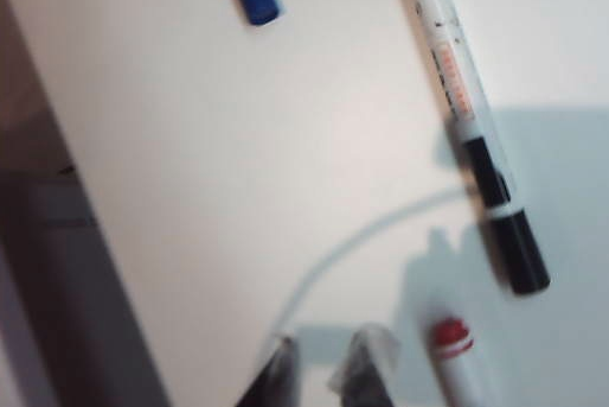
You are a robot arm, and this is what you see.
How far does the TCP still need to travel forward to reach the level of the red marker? 78 mm
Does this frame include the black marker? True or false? true
